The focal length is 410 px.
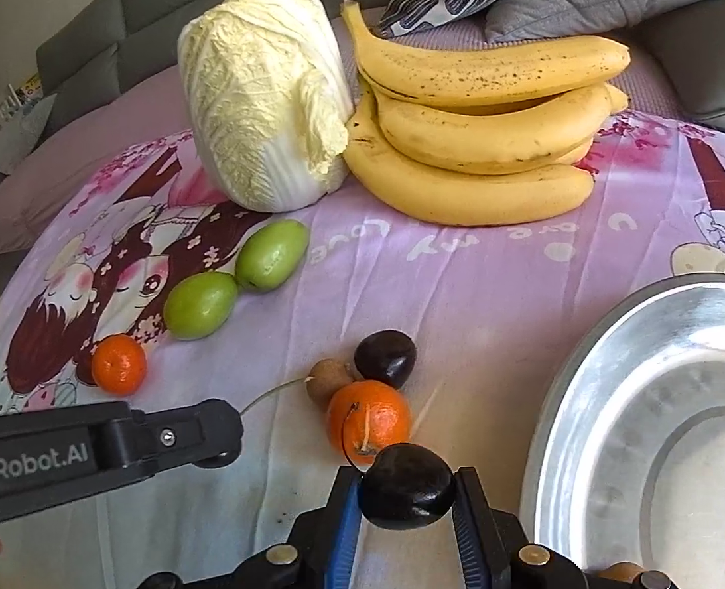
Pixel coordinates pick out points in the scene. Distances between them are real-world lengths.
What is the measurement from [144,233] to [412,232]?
25.9 cm

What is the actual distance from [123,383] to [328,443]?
153 mm

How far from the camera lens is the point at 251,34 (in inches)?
7.42

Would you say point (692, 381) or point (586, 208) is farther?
point (586, 208)

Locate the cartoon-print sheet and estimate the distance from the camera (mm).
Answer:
(461, 274), 232 mm

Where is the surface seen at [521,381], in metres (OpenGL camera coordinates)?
(0.076, -0.040, -0.181)

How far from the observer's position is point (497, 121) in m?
0.226

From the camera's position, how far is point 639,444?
146 mm

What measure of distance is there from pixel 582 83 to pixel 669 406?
0.669ft

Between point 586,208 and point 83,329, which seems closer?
point 586,208

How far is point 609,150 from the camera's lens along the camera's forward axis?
0.932ft

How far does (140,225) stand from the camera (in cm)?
36.2

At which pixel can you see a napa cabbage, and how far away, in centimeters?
[261, 101], 21.5 centimeters

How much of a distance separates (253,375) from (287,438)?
47mm

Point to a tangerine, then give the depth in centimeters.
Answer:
[369, 421], 16.4 centimeters

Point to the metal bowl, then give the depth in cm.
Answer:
(692, 446), 13.6 cm

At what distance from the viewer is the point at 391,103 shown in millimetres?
247

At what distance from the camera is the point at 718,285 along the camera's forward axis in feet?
0.491

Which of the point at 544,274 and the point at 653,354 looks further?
the point at 544,274

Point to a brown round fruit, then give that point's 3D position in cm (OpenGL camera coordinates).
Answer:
(328, 378), at (-1.7, -4.0, -19.2)

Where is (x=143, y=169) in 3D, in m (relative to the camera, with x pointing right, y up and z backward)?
(-0.293, 0.179, -0.476)

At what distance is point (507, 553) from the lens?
69mm
